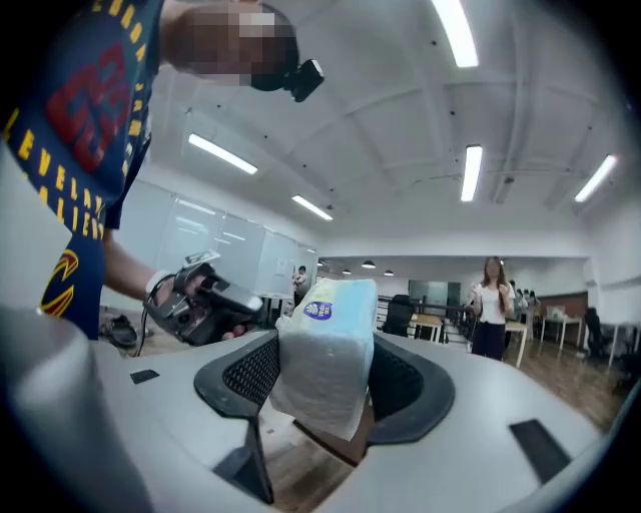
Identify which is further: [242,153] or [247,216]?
[247,216]

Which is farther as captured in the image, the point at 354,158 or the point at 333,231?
the point at 333,231

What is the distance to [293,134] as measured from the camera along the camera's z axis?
7.691 ft

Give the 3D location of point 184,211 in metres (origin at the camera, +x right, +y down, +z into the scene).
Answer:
(-2.748, -0.942, 2.379)

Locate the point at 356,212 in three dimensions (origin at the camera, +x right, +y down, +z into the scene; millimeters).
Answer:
(1181, -1523, 4870)

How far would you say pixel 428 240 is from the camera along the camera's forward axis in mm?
3262

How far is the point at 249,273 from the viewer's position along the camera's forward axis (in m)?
3.346

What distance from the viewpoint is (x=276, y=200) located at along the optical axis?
160.73 inches

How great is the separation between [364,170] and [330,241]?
265.2cm

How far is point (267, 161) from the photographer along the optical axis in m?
2.959

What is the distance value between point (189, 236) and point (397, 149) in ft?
14.266

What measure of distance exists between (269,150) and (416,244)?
13.159 feet

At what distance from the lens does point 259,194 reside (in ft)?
12.140

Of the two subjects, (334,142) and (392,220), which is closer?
(334,142)

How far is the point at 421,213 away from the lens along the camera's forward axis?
11.535ft

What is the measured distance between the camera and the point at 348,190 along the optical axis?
12.626 feet

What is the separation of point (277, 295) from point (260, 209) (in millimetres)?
2237

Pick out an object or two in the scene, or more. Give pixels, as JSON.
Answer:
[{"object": "packet", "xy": [326, 352]}]
